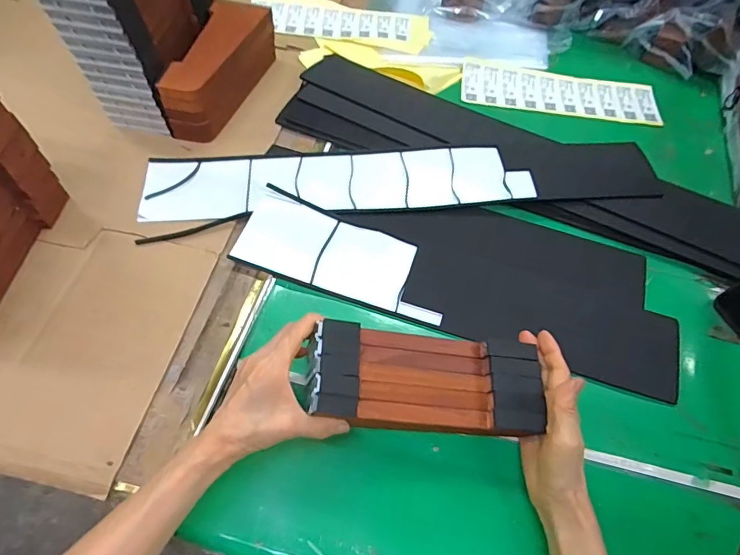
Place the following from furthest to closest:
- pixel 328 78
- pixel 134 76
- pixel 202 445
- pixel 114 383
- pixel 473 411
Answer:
pixel 328 78, pixel 134 76, pixel 114 383, pixel 473 411, pixel 202 445

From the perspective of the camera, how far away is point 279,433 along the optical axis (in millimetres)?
361

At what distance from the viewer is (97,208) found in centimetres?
55.1

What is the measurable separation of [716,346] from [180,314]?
57.7 centimetres

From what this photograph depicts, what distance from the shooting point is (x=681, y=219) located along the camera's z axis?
0.526 meters

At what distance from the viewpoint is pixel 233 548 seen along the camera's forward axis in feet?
1.220

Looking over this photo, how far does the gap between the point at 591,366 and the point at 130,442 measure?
1.470 feet

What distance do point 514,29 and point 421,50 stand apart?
0.187 m

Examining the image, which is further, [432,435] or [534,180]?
[534,180]

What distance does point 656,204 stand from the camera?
21.39 inches

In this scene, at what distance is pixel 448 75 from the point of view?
0.703m

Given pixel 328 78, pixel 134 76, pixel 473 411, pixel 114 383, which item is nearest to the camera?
pixel 473 411

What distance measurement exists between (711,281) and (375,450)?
437 mm

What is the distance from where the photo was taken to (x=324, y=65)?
69.3 centimetres

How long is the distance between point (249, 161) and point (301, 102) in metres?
0.132

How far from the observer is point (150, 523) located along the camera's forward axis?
1.022 ft

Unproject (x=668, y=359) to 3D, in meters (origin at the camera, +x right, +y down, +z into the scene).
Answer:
(0.310, 0.085, 0.461)

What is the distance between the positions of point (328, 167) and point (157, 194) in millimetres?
211

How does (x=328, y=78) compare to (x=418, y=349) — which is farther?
(x=328, y=78)

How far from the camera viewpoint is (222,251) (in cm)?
52.5

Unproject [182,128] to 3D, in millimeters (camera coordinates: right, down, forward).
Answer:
(-241, -192, 594)

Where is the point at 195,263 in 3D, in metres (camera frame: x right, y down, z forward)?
(-0.195, -0.016, 0.515)

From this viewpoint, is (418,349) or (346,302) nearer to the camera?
(418,349)
